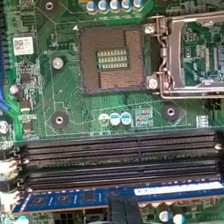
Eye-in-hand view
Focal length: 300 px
In this image, is the CPU socket located at (112, 60) narrower than 26 millimeters?
A: Yes B: No
B
